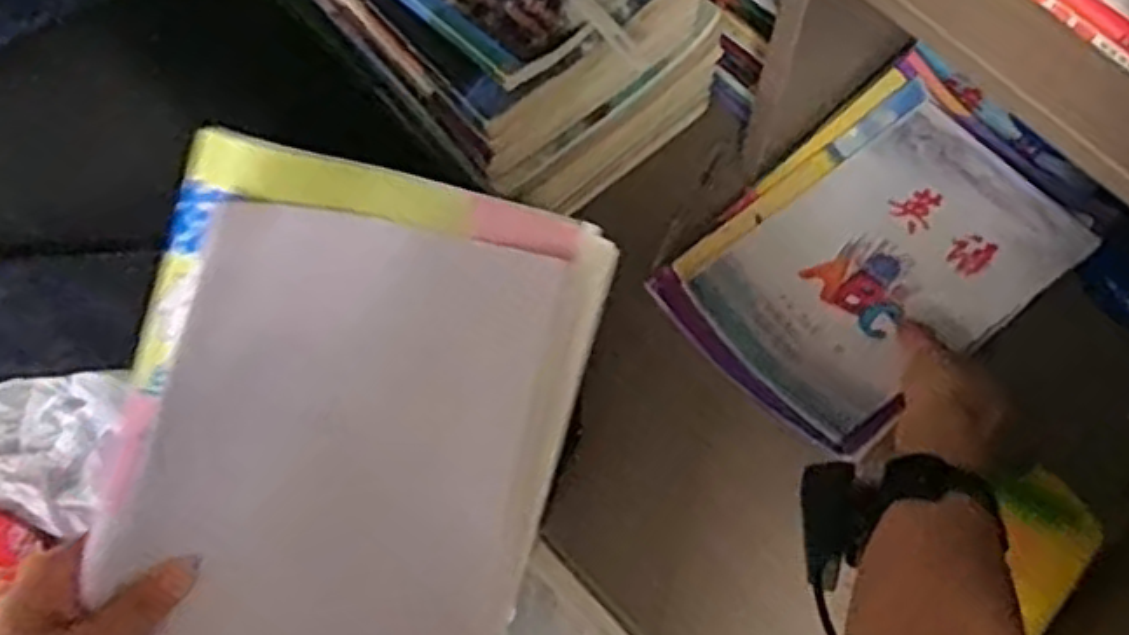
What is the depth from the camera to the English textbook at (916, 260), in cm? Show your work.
Edge pixels: (752, 378), (1009, 165)
Actual size across the view: about 25.2 cm
Size in pixels = sqrt((1009 - 752)^2 + (378 - 165)^2) = 334 px
Focal length: about 1010 px
Distance = focal length * actual size / size in pixels = 1010 * 25.2 / 334 = 76.2 cm
